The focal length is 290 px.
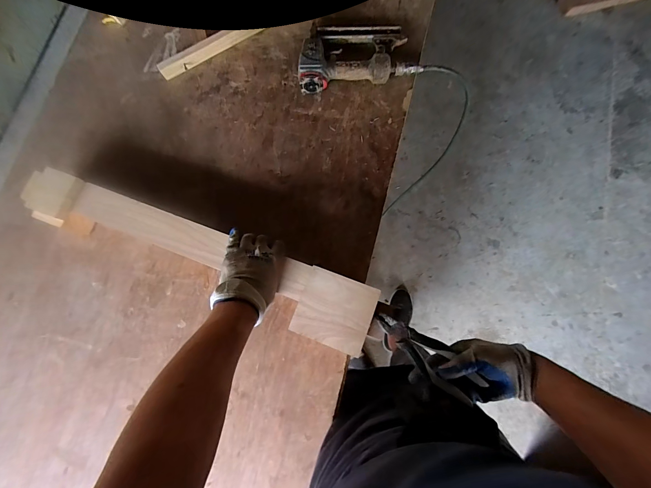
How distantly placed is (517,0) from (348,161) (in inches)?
60.09

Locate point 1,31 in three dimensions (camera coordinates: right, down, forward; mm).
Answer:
(-1520, -997, 1349)

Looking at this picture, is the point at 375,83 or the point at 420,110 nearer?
the point at 375,83

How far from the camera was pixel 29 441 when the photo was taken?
544 millimetres

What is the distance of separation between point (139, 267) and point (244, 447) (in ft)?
1.326

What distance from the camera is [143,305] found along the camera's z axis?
577 mm

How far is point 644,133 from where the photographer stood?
122.2 centimetres

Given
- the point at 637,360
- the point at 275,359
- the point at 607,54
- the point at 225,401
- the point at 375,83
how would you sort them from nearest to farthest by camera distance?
1. the point at 225,401
2. the point at 275,359
3. the point at 375,83
4. the point at 637,360
5. the point at 607,54

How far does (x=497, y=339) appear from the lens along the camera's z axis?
3.906 ft

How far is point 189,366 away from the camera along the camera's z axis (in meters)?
0.284

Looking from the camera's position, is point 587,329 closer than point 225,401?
No

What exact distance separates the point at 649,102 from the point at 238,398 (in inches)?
75.86

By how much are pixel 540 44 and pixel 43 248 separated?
6.543 ft

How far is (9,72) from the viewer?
1.440 metres

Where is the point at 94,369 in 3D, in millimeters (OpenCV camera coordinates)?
(-456, 248, 568)

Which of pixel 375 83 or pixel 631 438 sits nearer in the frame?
pixel 631 438

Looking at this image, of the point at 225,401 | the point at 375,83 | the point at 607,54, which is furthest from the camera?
the point at 607,54

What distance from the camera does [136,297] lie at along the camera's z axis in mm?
578

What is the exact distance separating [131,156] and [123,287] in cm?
27.6

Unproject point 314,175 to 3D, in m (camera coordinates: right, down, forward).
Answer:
(-0.023, -0.146, 0.612)

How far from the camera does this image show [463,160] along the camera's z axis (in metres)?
1.322

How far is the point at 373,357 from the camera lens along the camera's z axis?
1214 mm

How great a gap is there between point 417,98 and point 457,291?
951 mm
